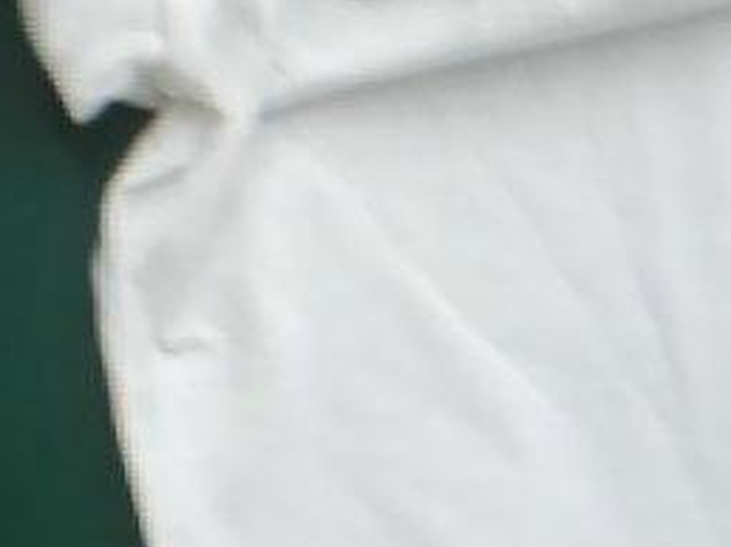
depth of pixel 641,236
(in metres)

0.354 metres.

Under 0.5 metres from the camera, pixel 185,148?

Yep.

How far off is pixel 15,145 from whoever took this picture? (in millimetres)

342 millimetres.

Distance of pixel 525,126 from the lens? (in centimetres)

35.4 centimetres.

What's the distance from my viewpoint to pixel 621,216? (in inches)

13.9 inches.

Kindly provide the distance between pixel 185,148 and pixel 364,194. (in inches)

1.8 inches.

